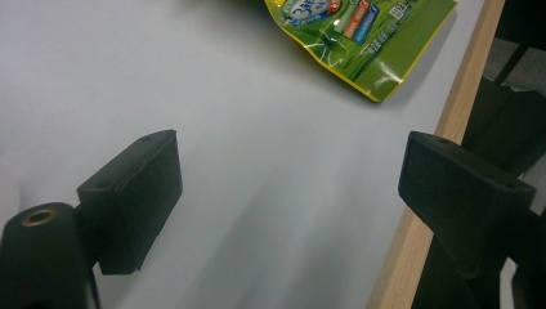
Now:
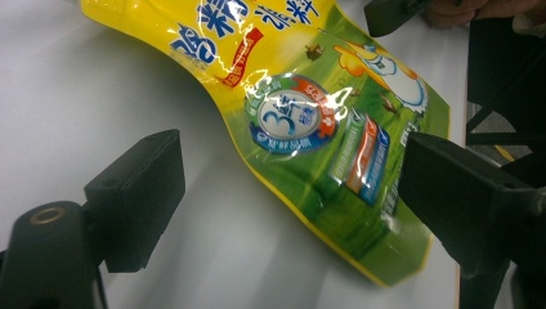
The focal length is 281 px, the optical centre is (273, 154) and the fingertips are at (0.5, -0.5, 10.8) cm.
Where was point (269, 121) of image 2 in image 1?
[296, 13]
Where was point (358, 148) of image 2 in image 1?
[353, 15]
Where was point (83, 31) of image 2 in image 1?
out of view
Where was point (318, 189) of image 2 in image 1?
[324, 39]
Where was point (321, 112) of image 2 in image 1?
[330, 2]
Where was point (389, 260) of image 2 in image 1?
[375, 78]
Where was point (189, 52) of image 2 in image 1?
out of view
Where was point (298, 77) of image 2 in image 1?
out of view
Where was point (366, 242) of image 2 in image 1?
[358, 67]
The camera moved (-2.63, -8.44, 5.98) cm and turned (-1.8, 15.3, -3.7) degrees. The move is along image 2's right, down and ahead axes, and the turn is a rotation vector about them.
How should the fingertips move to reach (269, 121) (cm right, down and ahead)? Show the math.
In image 1: (296, 13)
Lens distortion: small
Without the rotation = (296, 13) rotated by (1.8, -15.3, 3.7) degrees = (230, 0)
Parallax in y = 0 − 121 = -121 px
Pixels from centre = 0 − 154 = -154 px
Depth = (focal length × move down − pixels from centre × move ahead) ÷ parallax = (281 × (-8.44) − (-154) × 5.98) ÷ (-121) = (-2371.64 − (-920.92)) ÷ (-121) = -1450.72 ÷ (-121) = 12.0 cm
Right of the camera = (x − centre x) × depth ÷ focal length = (269 − 273) × 12.0 ÷ 281 = -0.2 cm
Down from the camera = (y − centre y) × depth ÷ focal length = (121 − 154) × 12.0 ÷ 281 = -1.4 cm
From the fingertips = (right, down, depth) − fingertips = (-0.2, -1.4, 12.0) − (0.5, -0.5, 10.8) = (-0.7, -0.9, 1.2) cm
Would closing now pinch that exact spot? maybe
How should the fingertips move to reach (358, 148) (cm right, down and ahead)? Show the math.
In image 1: (353, 15)
Lens distortion: small
Without the rotation = (353, 15) rotated by (1.8, -15.3, 3.7) degrees = (285, 13)
Parallax in y = 13 − 148 = -135 px
Pixels from centre = 13 − 154 = -141 px
Depth = (focal length × move down − pixels from centre × move ahead) ÷ parallax = (281 × (-8.44) − (-141) × 5.98) ÷ (-135) = (-2371.64 − (-843.18)) ÷ (-135) = -1528.46 ÷ (-135) = 11.3 cm
Right of the camera = (x − centre x) × depth ÷ focal length = (358 − 273) × 11.3 ÷ 281 = 3.4 cm
Down from the camera = (y − centre y) × depth ÷ focal length = (148 − 154) × 11.3 ÷ 281 = -0.2 cm
From the fingertips = (right, down, depth) − fingertips = (3.4, -0.2, 11.3) − (0.5, -0.5, 10.8) = (2.9, 0.3, 0.5) cm
Would closing now pinch that exact spot? maybe
